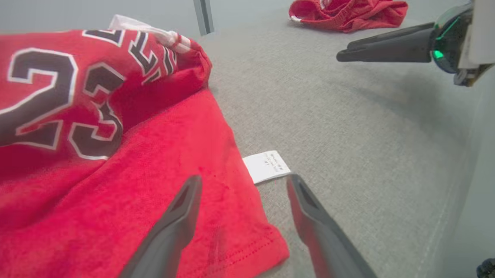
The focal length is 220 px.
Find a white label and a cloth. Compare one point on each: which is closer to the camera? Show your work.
White label: pixel (266, 166), depth: about 16.7 cm
Cloth: pixel (341, 15), depth: about 32.8 cm
Compare the depths: 16.7 < 32.8
Closer to the camera: white label
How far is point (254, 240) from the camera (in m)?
0.13
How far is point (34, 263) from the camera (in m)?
0.11
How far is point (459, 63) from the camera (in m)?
0.15
